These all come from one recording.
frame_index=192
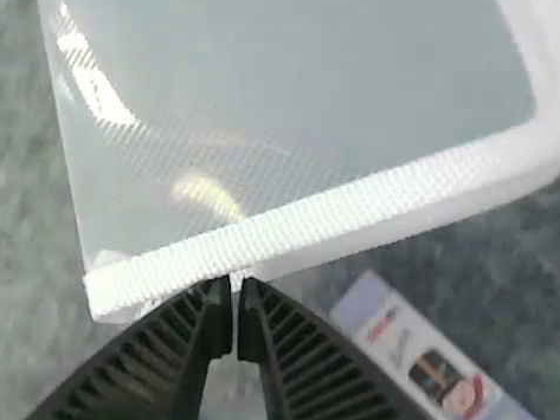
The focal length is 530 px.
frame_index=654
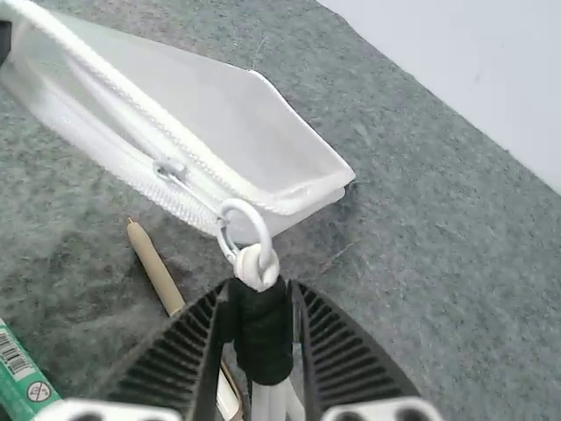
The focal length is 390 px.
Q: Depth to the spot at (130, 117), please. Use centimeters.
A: 12.9 cm
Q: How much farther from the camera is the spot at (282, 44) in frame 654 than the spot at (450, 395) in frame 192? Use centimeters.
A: 27.9 cm
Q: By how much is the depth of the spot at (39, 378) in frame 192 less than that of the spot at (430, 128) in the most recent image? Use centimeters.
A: 21.4 cm
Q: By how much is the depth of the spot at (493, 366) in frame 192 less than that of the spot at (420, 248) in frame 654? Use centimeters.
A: 13.0 cm
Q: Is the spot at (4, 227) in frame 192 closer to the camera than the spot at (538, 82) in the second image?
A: Yep
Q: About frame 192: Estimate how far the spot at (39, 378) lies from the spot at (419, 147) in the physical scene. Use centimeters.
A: 15.8 cm
